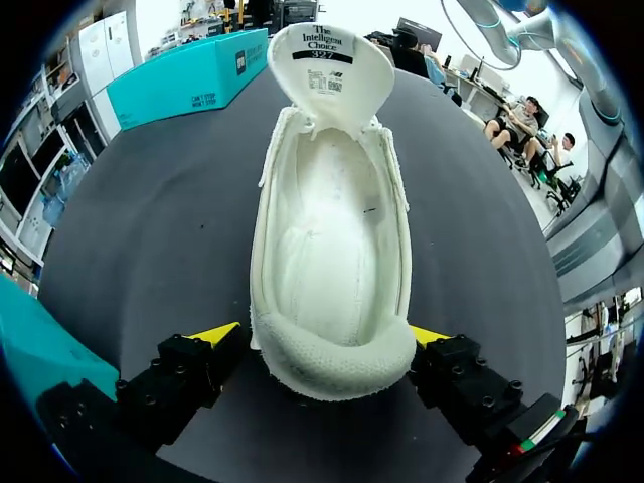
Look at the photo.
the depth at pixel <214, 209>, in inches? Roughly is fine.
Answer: 8 in.
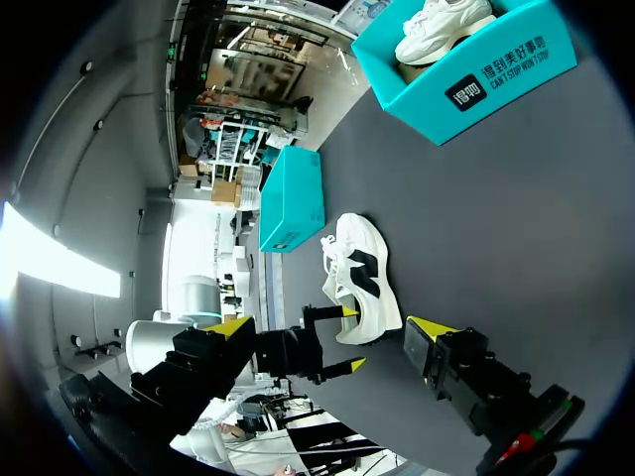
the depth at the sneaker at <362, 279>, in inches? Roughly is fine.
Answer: 15 in.
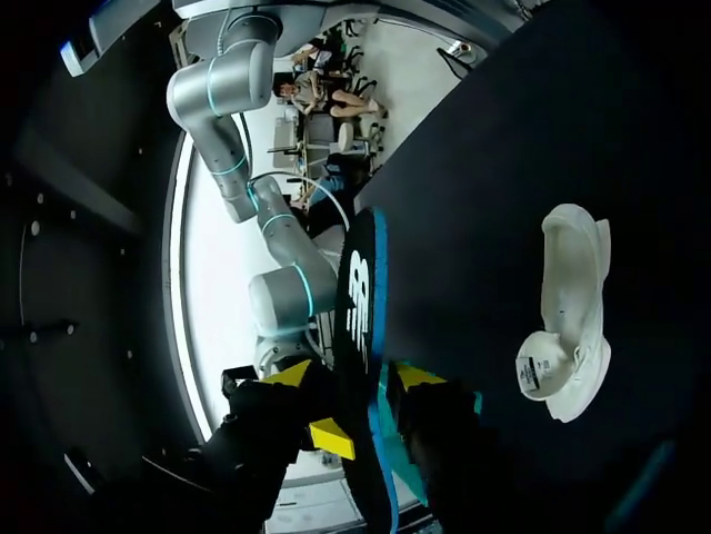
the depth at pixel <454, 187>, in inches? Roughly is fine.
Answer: 18 in.
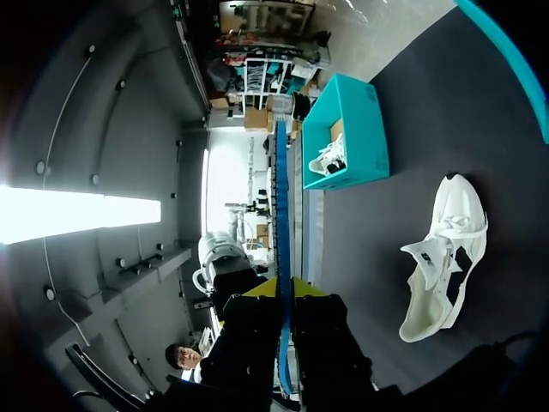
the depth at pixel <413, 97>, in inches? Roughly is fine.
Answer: 11 in.
